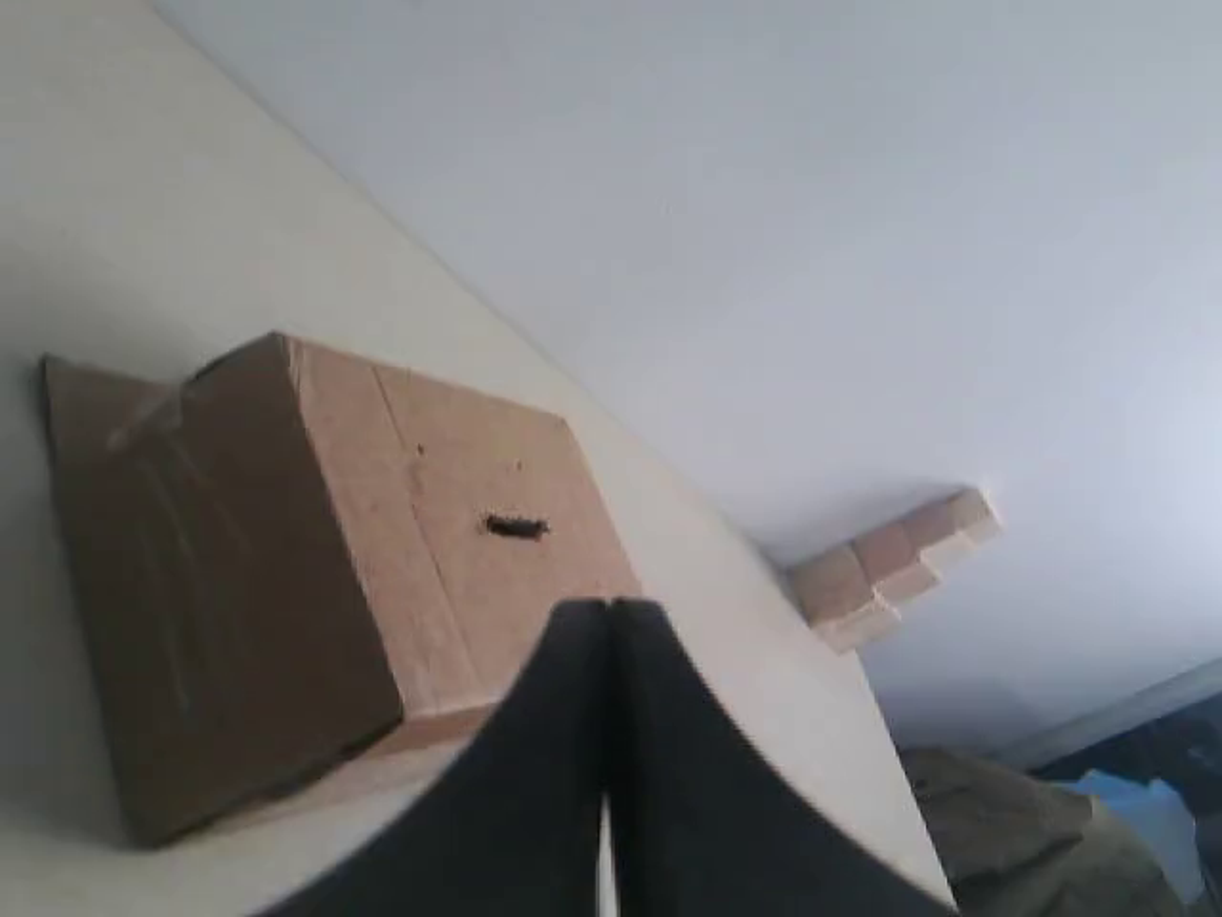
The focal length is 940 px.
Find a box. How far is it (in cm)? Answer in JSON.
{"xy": [329, 545], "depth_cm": 27.2}
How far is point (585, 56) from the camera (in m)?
0.62
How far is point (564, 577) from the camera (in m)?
0.37
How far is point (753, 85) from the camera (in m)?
0.65
